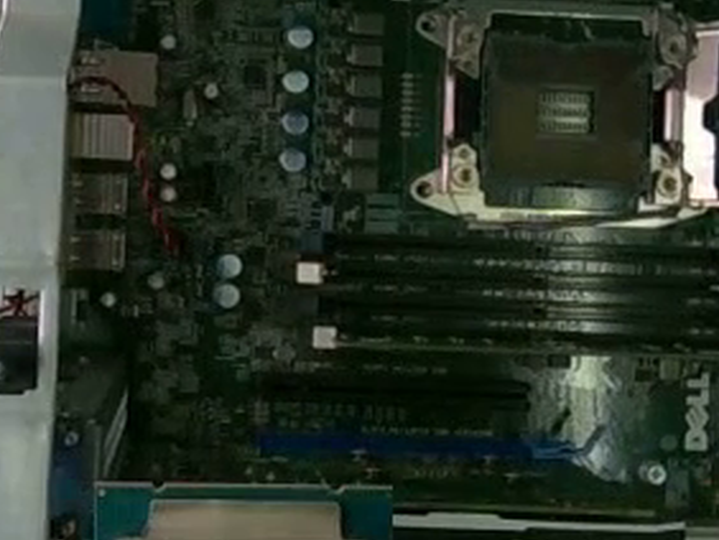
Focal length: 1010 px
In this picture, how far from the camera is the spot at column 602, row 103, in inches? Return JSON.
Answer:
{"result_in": 13.9}
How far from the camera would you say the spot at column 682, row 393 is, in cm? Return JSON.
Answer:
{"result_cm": 36.4}
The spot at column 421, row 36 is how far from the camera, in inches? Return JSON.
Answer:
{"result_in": 13.5}
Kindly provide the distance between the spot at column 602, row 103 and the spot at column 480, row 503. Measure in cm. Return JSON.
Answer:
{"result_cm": 14.7}
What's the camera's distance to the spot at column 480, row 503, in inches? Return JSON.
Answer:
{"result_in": 11.1}
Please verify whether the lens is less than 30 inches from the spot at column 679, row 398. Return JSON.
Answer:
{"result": true}
